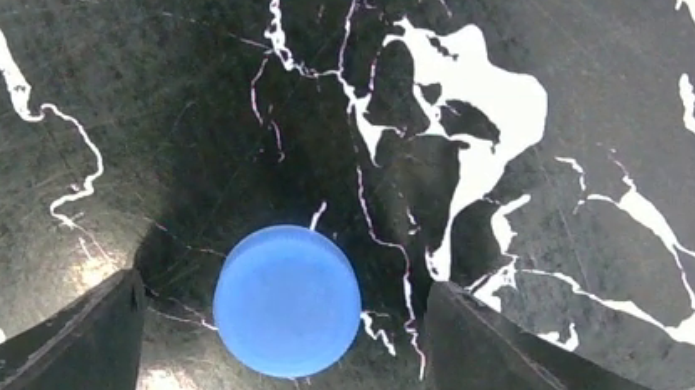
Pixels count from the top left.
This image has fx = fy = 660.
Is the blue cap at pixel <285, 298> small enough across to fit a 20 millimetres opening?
No.
